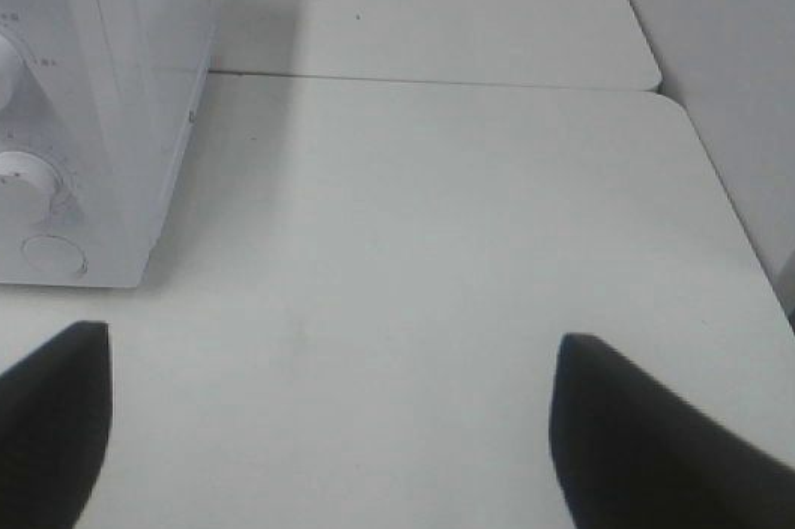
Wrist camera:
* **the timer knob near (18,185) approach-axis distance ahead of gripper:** 25cm
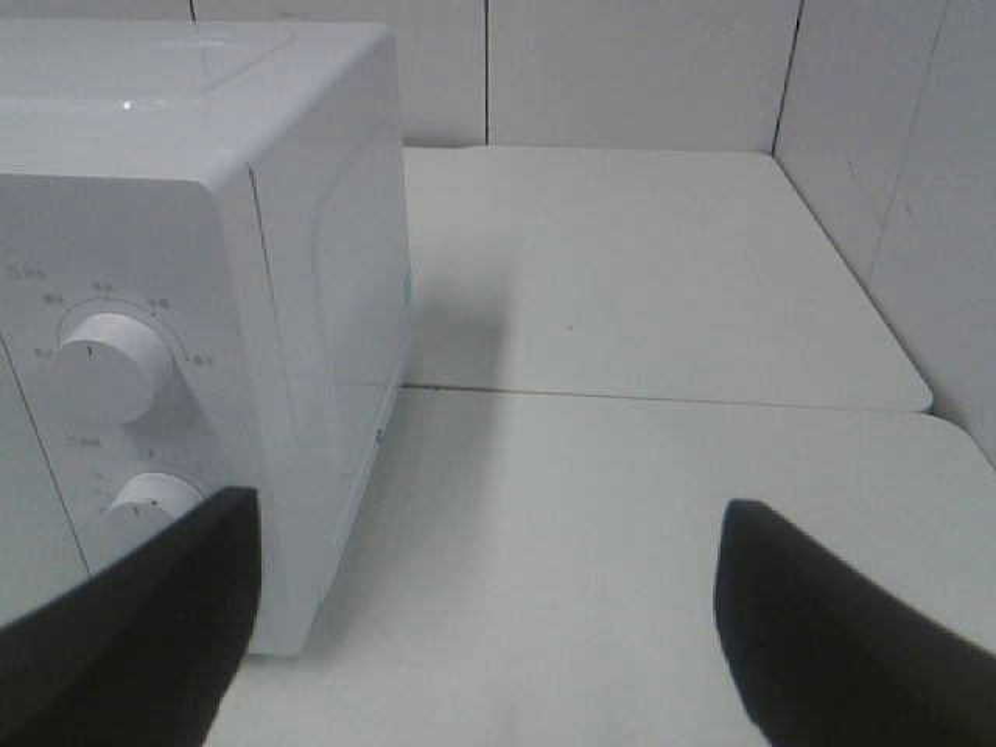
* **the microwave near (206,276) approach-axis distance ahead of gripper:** 16cm
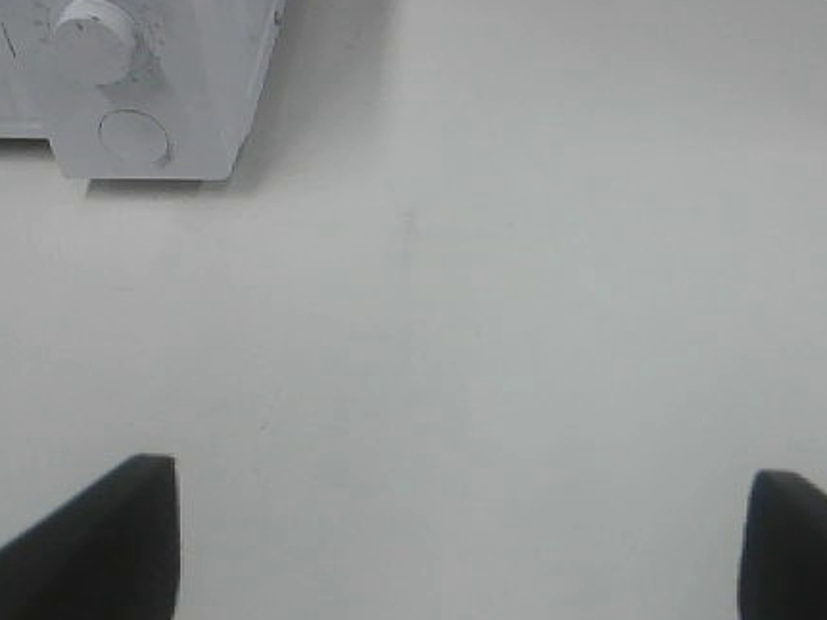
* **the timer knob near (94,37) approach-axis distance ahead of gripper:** 36cm
